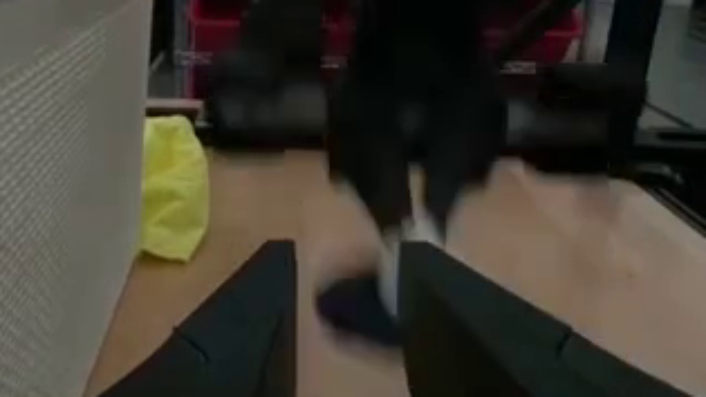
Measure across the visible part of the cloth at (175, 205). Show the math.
True span ≈ 11.6 cm
Edge pixels: (175, 117), (175, 259)
Span in the image = 259 - 117 = 142 px
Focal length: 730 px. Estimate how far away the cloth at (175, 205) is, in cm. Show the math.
Distance = focal length × true span / span in the image = 730 × 11.6 / 142 = 59.6 cm
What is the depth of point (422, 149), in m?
0.31
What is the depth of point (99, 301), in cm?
40.3
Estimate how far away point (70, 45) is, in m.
0.27
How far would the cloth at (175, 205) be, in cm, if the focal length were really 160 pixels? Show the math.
Distance = focal length × true span / span in the image = 160 × 11.6 / 142 = 13.1 cm
